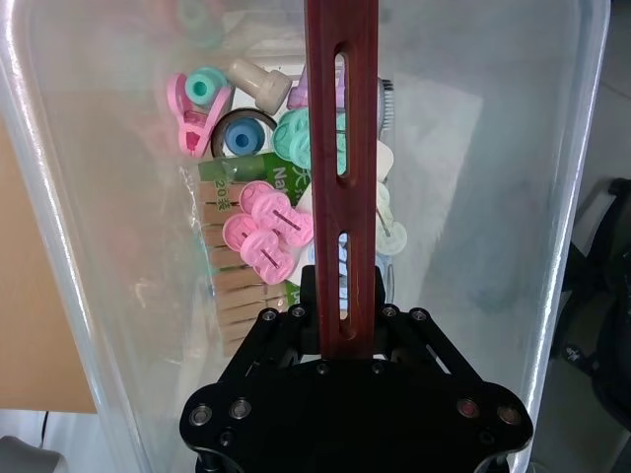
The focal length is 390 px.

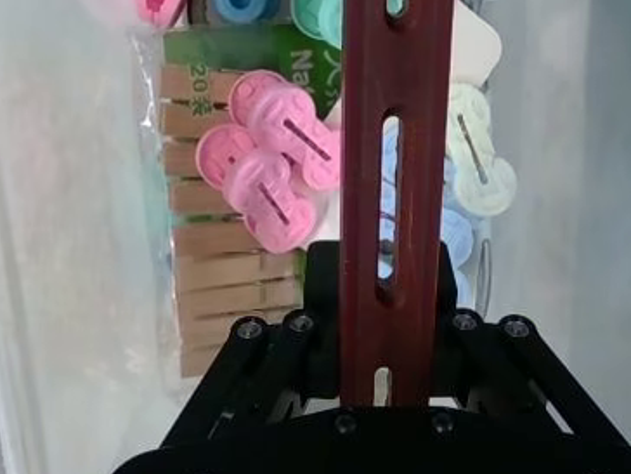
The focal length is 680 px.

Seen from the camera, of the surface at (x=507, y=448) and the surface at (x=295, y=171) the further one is the surface at (x=295, y=171).
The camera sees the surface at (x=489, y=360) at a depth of 14.7 cm.
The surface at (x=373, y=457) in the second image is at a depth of 11.8 cm.
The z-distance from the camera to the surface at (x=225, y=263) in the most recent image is 27.8 cm.
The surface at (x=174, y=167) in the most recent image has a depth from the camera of 26.5 cm.
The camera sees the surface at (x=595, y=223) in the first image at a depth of 114.3 cm.
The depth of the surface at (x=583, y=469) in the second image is 11.5 cm.
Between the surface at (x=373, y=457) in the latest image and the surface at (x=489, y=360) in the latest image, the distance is 4.1 cm.
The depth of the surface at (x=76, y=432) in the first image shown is 65.6 cm.
